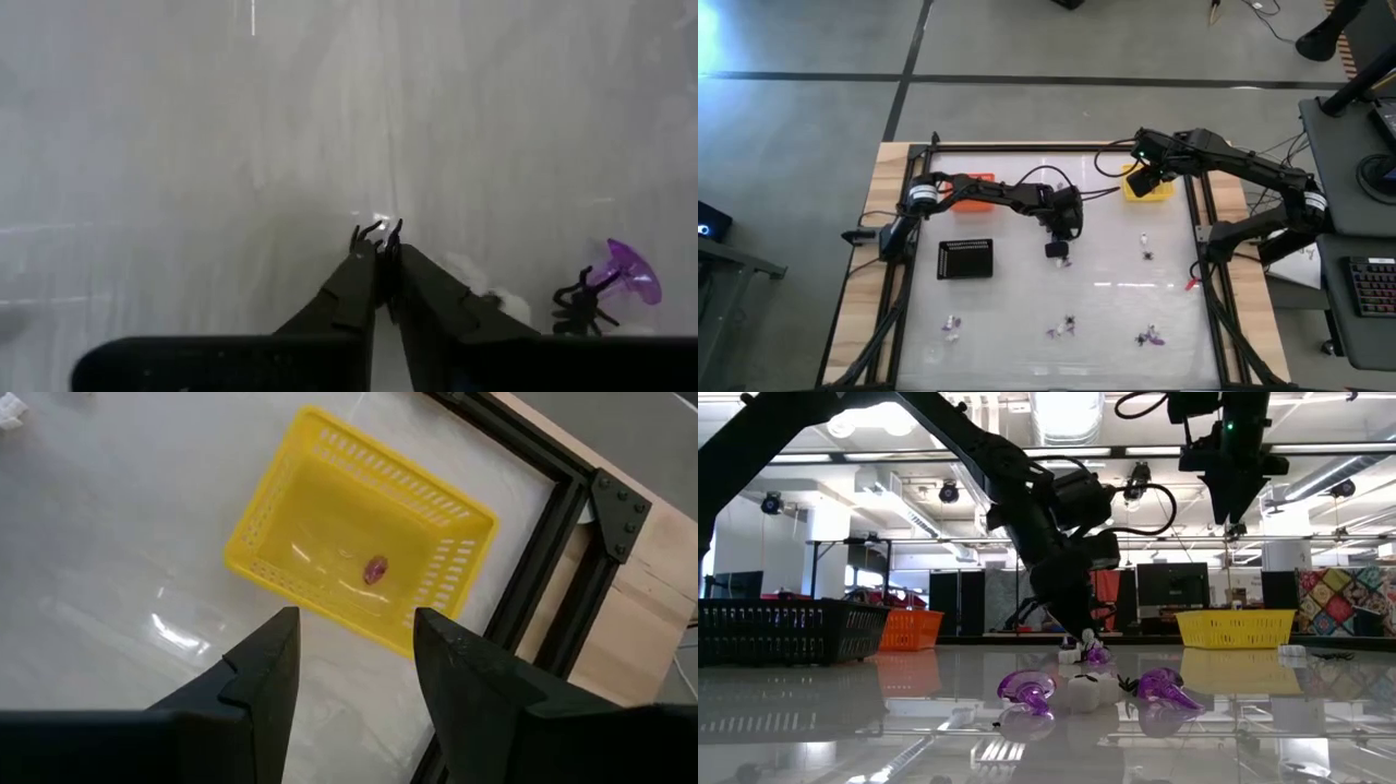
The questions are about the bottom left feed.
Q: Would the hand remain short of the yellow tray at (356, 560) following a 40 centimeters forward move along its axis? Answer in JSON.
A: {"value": false}
